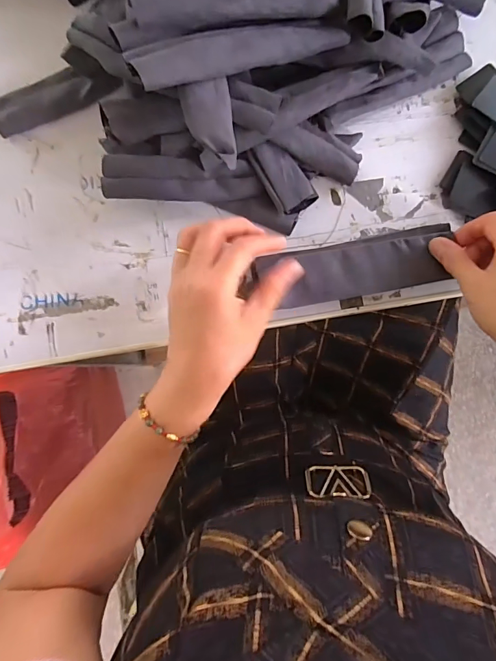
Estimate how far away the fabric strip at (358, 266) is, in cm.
36.4
